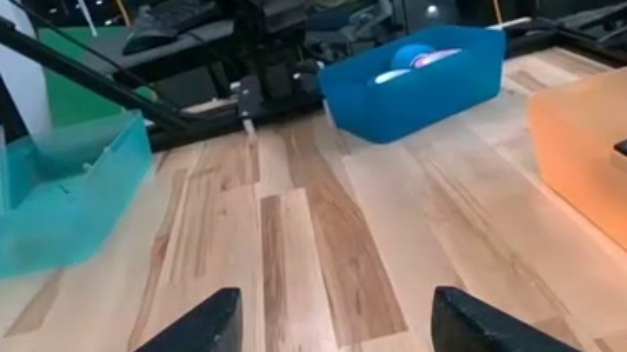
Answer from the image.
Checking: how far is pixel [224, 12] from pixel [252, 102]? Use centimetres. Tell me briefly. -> I'd say 53.6 centimeters.
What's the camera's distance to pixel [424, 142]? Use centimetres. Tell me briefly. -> Looks like 55.7 centimeters.
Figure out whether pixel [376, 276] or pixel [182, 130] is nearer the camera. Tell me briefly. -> Pixel [376, 276] is closer to the camera.
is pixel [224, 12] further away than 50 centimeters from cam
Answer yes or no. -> yes
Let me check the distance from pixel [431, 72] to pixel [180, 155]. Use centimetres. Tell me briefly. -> They're about 33.0 centimeters apart.
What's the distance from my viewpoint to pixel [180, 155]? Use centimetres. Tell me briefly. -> Approximately 69.8 centimeters.
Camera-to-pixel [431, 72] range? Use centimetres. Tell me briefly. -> It's 56.8 centimeters away.
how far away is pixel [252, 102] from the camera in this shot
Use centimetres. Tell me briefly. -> About 73.4 centimeters.
